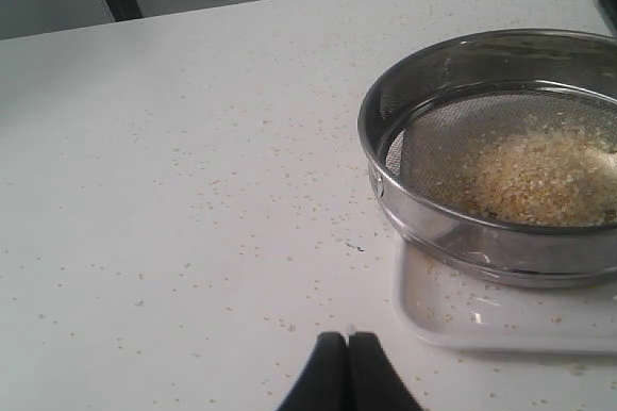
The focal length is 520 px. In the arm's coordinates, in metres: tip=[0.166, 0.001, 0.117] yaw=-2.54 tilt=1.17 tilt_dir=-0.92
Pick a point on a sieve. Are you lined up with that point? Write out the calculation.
Sieve: pixel (448, 108)
Spot straight below the gripper: below the picture
Offset right in the picture: about 0.065 m
Offset up in the picture: about 0.279 m
Picture right, in the arm's axes = (cos(yaw), sin(yaw)) = (cos(-2.54), sin(-2.54)) = (-0.824, -0.566)
Picture up, in the arm's axes = (-sin(yaw), cos(yaw)) = (0.566, -0.824)
Move = offset right * picture right + offset up * picture up = 0.065 * (-0.824, -0.566) + 0.279 * (0.566, -0.824) = (0.104, -0.267) m
New position = tip + move = (0.166, 0.001) + (0.104, -0.267) = (0.270, -0.266) m
Length of the move = sqrt(0.104^2 + (-0.267)^2) = 0.287 m
Lined up (within 0.02 m)? 0.287 >= 0.02, so no
